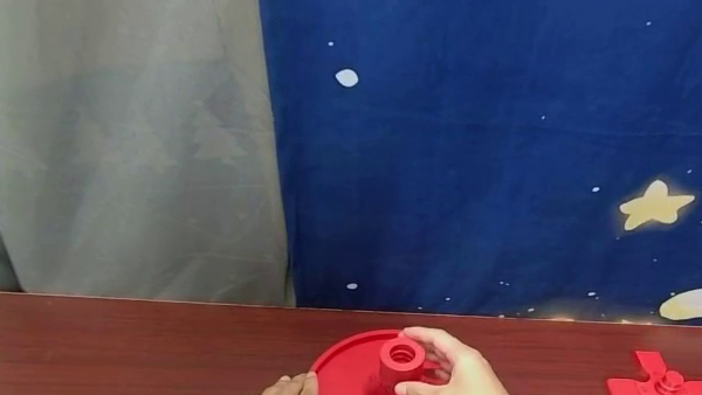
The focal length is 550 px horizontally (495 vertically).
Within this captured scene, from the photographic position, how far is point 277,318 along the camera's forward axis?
661 mm

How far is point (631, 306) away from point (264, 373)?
45.9 cm

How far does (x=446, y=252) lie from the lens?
1.992ft

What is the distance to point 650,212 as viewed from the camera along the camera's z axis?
0.552 m

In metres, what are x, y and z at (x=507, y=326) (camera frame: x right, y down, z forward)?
(0.195, 0.179, 0.661)

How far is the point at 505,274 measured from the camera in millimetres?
623

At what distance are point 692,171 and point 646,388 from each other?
0.273 m

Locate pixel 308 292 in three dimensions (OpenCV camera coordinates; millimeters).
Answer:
(-51, 126, 658)

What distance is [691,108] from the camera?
0.474m

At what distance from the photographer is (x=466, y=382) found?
0.440m

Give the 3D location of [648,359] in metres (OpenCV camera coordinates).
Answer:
(0.354, 0.212, 0.599)

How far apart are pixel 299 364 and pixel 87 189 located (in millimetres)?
288

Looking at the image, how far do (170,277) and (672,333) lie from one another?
0.634 m

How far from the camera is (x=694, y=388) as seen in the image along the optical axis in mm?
560

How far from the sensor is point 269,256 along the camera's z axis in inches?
24.45

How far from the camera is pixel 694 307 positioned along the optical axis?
647mm
